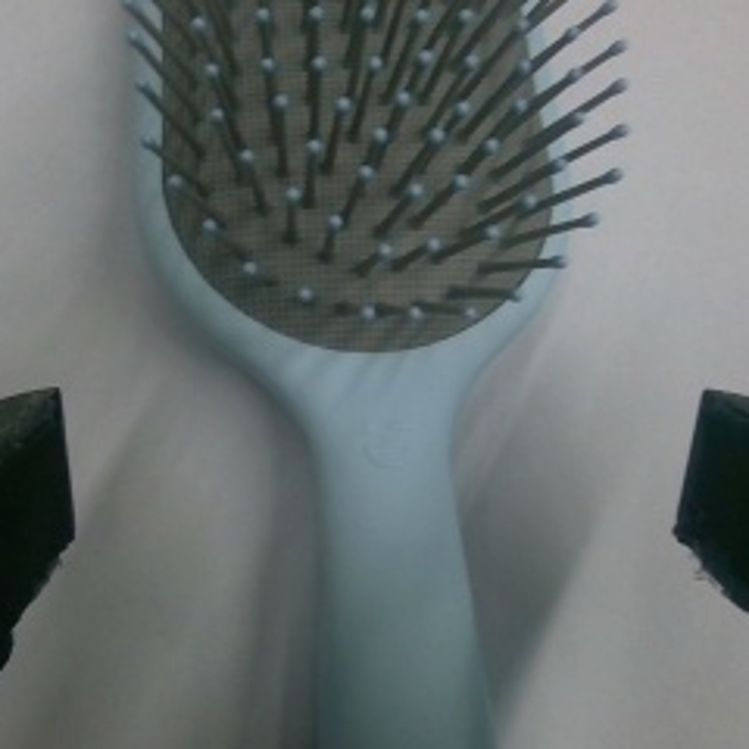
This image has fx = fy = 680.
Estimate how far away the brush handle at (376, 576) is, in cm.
9.4
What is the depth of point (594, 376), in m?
0.12
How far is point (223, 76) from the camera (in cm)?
9.7
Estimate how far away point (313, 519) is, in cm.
11.3
